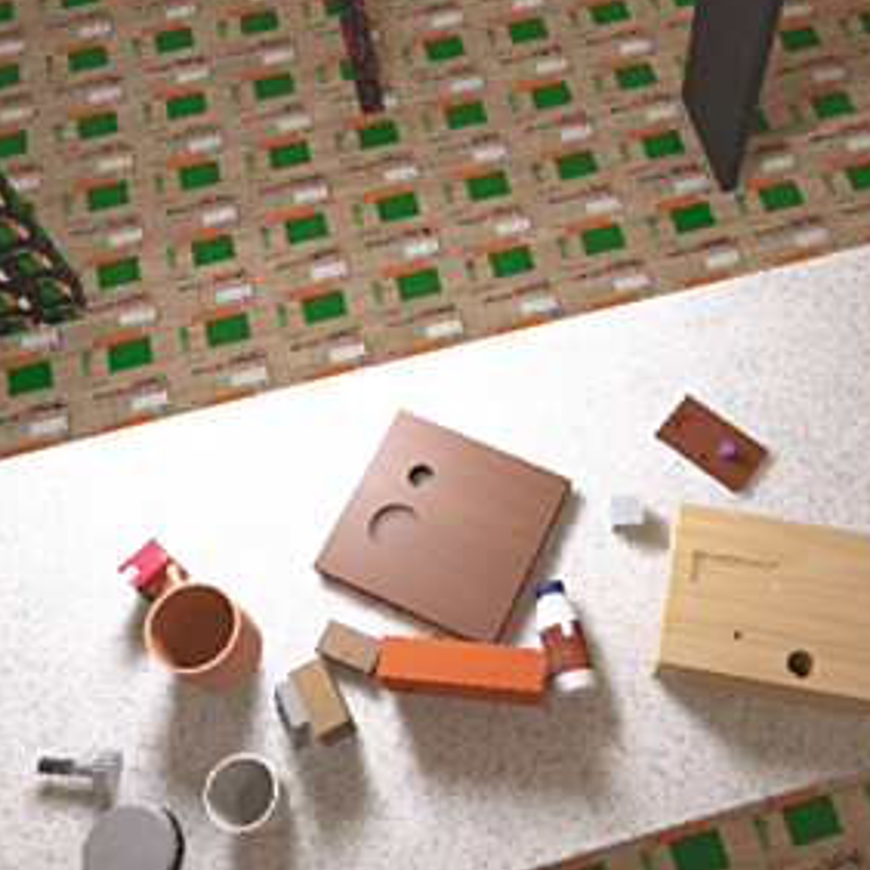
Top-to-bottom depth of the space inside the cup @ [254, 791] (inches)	3.1
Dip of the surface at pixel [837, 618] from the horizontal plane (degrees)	0
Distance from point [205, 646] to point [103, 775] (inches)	5.8
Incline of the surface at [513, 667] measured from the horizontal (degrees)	0
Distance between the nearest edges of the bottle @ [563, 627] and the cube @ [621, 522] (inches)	3.0
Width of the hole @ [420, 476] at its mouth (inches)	1.0
